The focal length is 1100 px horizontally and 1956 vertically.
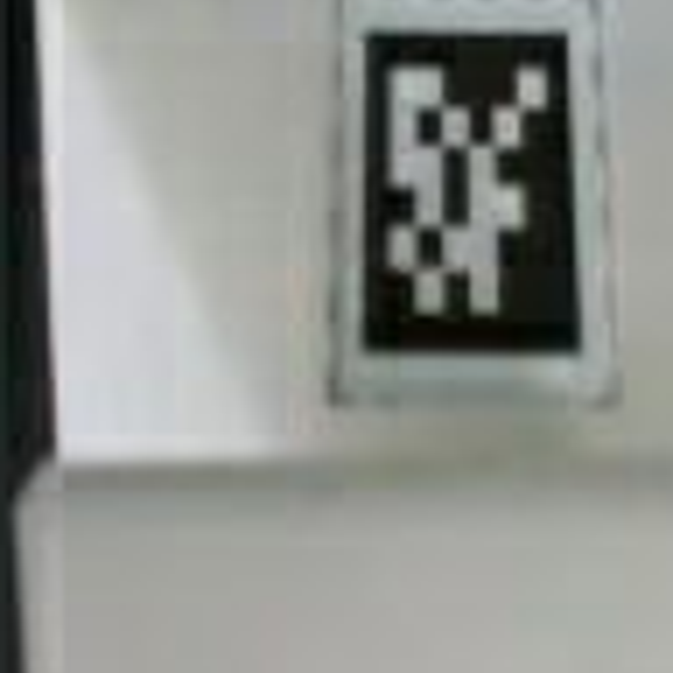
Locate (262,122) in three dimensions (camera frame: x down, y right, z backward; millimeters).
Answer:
(-13, -8, -117)

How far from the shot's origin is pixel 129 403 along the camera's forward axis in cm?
12.0

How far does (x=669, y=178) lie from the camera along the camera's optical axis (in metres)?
0.115

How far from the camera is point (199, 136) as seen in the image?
118mm

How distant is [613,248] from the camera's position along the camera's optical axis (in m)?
0.114

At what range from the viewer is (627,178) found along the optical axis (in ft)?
0.377

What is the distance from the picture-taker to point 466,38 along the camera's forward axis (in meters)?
0.114

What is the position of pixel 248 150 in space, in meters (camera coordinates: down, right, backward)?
(-0.011, -0.009, -0.117)

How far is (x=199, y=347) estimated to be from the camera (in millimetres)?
118

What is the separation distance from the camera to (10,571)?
133 mm

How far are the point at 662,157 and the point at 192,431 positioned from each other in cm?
5.2

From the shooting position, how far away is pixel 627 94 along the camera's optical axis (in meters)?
0.115

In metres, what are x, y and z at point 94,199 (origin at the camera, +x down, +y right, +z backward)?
(-0.008, -0.026, -0.121)
